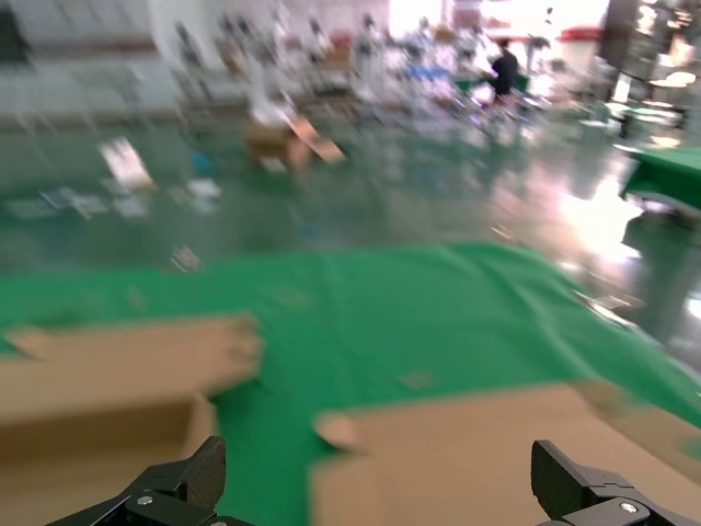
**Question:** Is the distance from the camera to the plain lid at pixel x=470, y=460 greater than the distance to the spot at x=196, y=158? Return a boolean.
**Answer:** false

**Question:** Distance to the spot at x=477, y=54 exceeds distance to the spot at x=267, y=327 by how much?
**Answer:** 5.32 m

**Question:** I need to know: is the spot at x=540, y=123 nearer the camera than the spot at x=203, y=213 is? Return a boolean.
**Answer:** false

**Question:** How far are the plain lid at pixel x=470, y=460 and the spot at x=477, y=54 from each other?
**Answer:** 6.55 m

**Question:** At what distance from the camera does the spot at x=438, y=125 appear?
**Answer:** 6.11 m

